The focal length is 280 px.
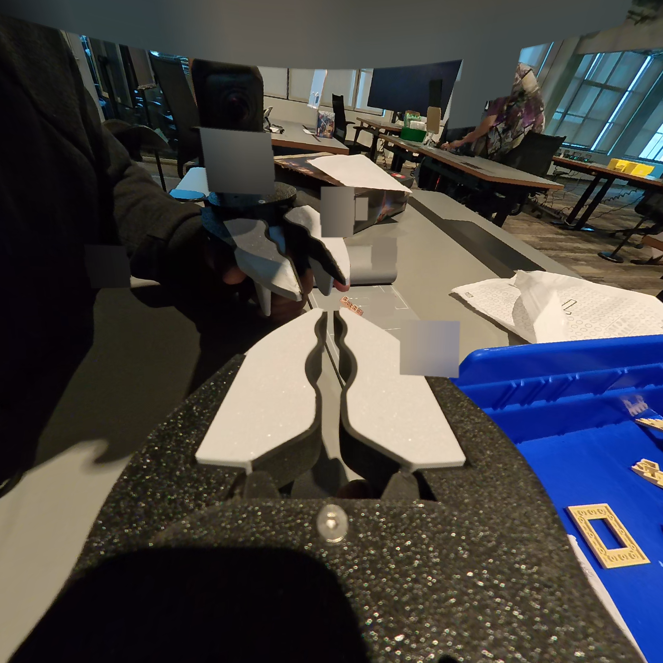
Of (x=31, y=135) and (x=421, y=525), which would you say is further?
(x=31, y=135)

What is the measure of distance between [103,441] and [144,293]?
178 millimetres

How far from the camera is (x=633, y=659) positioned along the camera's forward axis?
1.56 inches

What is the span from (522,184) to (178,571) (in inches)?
117.69

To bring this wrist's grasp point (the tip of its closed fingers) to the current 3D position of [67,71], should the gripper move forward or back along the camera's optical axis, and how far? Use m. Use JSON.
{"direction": "forward", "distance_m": 0.088}

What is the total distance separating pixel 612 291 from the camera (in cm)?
35.6

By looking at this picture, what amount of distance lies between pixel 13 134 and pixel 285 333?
24.2 centimetres

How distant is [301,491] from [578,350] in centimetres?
19.2

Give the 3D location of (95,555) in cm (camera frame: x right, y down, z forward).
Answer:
(-4.1, 3.9, 4.8)

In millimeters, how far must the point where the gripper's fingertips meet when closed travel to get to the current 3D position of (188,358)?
168

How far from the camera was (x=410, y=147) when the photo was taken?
3.03m

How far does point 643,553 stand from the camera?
172 mm

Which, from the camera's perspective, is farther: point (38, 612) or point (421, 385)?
point (38, 612)

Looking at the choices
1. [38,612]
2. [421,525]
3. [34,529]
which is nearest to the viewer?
[421,525]

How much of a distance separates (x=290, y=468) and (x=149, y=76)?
3.15 m

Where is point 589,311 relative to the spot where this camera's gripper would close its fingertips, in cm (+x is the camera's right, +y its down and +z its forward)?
(30.9, -1.5, 19.0)

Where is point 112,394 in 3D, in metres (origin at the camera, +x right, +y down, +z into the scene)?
(-0.168, 0.048, 0.212)

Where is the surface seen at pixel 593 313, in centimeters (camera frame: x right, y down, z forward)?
(31.0, -2.1, 32.9)

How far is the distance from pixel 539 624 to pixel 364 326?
8.6 cm

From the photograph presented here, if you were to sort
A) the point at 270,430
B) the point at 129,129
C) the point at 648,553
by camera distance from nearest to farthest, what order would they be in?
1. the point at 270,430
2. the point at 648,553
3. the point at 129,129

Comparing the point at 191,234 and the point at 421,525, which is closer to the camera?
the point at 421,525

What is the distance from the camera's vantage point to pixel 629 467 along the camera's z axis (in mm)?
222

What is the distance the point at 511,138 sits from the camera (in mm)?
2842

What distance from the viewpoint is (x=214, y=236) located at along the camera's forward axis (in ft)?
0.63

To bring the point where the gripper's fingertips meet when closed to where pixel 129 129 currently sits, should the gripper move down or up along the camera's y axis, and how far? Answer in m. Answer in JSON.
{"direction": "up", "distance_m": 0.330}

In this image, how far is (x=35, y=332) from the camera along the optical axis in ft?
0.69

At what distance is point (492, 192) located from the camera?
2.42m
